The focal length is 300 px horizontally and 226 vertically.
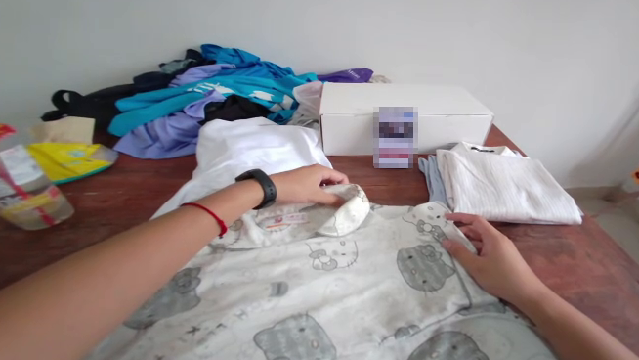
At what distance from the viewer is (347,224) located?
43.6cm

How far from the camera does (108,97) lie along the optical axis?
804mm

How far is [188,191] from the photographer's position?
20.37 inches

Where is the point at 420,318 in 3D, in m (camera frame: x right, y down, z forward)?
(0.109, 0.191, 0.332)

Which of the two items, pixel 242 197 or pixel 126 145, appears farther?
pixel 126 145

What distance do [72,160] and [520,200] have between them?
748mm

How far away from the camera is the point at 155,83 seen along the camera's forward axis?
803 mm

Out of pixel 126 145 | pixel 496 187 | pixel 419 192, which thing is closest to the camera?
pixel 496 187

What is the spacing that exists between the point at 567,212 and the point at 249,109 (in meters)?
0.64

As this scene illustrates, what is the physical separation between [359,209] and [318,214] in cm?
6.5

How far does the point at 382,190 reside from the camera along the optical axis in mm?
524

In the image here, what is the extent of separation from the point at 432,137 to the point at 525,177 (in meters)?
0.19

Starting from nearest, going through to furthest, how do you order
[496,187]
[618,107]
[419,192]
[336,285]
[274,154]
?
[336,285] < [496,187] < [419,192] < [274,154] < [618,107]

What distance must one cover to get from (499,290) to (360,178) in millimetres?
316

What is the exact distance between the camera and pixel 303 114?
2.401 ft

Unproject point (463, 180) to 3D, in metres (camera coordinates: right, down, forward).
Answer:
(0.228, 0.004, 0.449)

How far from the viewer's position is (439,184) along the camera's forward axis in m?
0.48

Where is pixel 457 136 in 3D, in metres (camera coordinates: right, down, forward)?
(0.277, -0.114, 0.558)

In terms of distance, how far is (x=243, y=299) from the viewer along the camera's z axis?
35.6 cm

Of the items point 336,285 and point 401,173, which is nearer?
point 336,285

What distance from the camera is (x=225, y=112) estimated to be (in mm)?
648

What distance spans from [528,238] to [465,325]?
0.641ft
